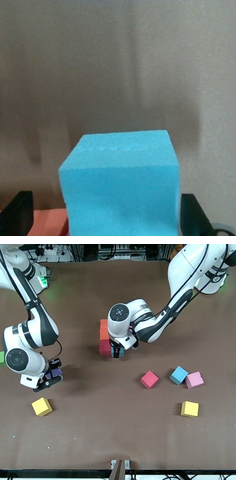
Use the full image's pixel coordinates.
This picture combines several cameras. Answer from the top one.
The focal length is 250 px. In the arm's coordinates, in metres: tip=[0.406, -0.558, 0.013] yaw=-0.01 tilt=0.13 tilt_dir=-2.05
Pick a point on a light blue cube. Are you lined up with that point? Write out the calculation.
Light blue cube: pixel (121, 194)
Spot straight below the gripper: (107, 206)
Offset right in the picture ≈ 0.013 m
Offset up in the picture ≈ 0.031 m
Picture right, in the arm's axes = (cos(yaw), sin(yaw)) = (cos(-0.01), sin(-0.01)) = (1.000, -0.010)
Picture up, in the arm's axes = (-sin(yaw), cos(yaw)) = (0.010, 1.000)
Move = offset right · picture right + offset up · picture up = 0.013 · (1.000, -0.010) + 0.031 · (0.010, 1.000) = (0.013, 0.031) m
Target = tip + move = (0.406, -0.558) + (0.013, 0.031) = (0.419, -0.527) m
Distance to move = √(0.013² + 0.031²) = 0.034 m
Lined up (within 0.02 m)? 0.034 ≥ 0.02, so no
